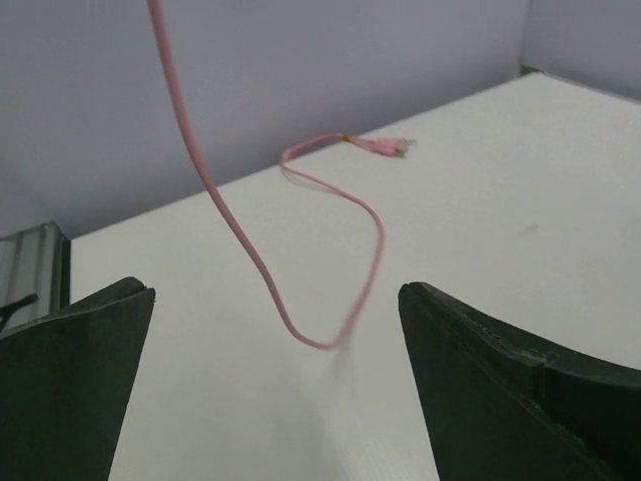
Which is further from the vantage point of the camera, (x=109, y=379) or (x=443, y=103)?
(x=443, y=103)

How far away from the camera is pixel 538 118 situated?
1.866ft

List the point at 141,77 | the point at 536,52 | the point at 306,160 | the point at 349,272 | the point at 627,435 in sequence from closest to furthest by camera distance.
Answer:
the point at 627,435
the point at 349,272
the point at 141,77
the point at 306,160
the point at 536,52

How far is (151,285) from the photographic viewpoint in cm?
41.8

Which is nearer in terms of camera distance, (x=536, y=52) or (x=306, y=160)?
(x=306, y=160)

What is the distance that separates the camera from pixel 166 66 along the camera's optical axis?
18.85 inches

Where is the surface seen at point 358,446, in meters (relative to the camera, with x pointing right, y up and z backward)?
(0.023, -0.132, -0.279)

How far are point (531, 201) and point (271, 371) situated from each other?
303 millimetres

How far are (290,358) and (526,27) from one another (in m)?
0.63

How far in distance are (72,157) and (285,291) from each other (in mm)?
321

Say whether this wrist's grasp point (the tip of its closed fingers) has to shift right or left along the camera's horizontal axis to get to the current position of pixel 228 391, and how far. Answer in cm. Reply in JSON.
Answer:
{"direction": "left", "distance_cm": 5.2}

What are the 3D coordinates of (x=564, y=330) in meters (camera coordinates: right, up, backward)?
(0.176, -0.065, -0.329)

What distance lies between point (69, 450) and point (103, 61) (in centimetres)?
47.3

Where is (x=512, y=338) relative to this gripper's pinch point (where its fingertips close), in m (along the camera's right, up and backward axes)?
(0.059, -0.004, 0.049)

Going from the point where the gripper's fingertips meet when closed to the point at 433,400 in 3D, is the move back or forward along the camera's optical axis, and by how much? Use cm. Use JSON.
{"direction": "back", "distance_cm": 2.6}

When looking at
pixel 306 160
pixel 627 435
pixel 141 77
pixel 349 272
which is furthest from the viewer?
pixel 306 160

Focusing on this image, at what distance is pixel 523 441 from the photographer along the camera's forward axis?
79 millimetres

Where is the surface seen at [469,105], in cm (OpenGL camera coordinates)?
(20.6, 18.8, -62.2)

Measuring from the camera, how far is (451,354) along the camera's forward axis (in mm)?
110

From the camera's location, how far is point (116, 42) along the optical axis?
44.9cm

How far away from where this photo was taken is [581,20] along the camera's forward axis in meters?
0.60

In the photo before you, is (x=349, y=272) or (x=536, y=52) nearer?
(x=349, y=272)

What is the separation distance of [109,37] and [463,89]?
515mm

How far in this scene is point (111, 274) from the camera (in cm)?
43.8

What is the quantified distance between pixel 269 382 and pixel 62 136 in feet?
1.25

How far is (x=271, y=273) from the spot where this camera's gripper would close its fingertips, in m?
0.27

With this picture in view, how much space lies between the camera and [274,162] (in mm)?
619
